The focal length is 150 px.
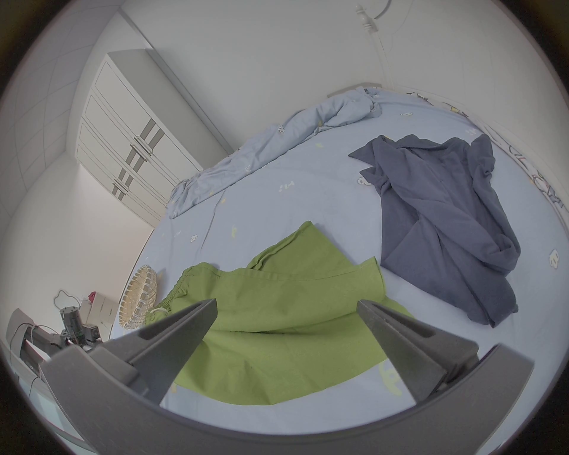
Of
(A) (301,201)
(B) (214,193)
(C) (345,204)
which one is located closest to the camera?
(C) (345,204)

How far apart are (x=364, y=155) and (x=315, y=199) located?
18.7 cm

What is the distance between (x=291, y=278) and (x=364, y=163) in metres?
0.325

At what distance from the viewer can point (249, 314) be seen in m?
0.191

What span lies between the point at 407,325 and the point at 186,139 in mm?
1580

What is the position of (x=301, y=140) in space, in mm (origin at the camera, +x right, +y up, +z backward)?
(74, 369, -597)

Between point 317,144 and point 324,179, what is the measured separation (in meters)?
0.242

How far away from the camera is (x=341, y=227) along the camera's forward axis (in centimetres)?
27.2

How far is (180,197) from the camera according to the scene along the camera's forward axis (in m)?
0.939

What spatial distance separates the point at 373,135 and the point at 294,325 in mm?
545

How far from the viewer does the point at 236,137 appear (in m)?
1.461

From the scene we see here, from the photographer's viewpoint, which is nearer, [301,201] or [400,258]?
[400,258]

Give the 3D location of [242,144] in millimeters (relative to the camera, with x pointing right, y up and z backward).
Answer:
(-456, 909, -1517)

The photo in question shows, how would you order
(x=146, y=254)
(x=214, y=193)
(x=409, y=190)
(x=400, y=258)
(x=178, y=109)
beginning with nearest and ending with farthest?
(x=400, y=258) < (x=409, y=190) < (x=214, y=193) < (x=146, y=254) < (x=178, y=109)

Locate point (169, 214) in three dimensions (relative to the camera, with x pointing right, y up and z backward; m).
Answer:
(-0.796, 0.089, -0.915)

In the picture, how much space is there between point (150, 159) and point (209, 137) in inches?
24.93

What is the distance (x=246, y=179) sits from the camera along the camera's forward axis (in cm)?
62.7

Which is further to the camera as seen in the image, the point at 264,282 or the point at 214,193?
the point at 214,193

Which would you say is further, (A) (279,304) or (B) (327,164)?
(B) (327,164)

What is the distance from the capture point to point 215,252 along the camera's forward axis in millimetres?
414

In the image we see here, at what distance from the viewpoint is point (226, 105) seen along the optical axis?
1194mm

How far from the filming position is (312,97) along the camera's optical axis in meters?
1.130

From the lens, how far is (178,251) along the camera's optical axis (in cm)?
54.7
